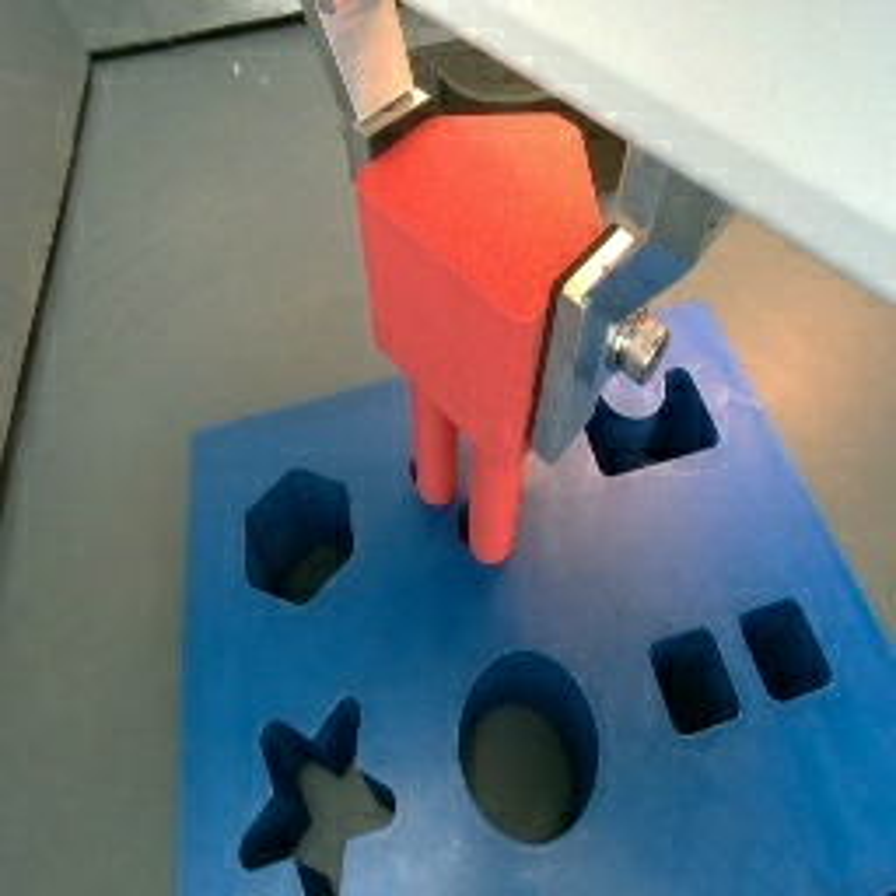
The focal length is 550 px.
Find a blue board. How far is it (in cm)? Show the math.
Pixel: (715, 673)
Edge pixels: (190, 600), (862, 600)
Size in the image = 862 - 190 = 672 px
Real size ≈ 23.1 cm
Depth = focal length * real size / size in the image = 550 * 23.1 / 672 = 18.9 cm
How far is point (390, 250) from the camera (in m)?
0.13
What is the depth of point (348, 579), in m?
0.19
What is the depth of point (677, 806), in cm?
15.9
